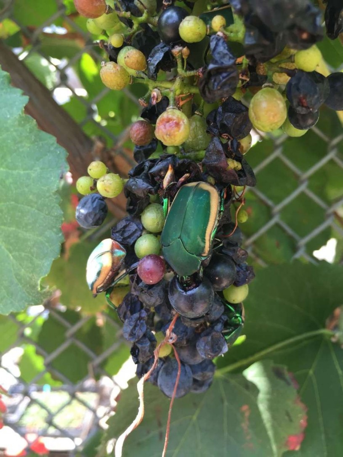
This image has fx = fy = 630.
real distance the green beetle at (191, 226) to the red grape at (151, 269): 0.019 m
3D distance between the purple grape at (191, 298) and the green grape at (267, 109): 0.058 m
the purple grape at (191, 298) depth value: 0.183 m
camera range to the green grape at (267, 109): 0.172 m
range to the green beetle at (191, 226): 0.173 m
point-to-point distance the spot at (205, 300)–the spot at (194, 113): 0.057 m
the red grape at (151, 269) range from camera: 0.182 m
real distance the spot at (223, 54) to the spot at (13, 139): 0.098 m
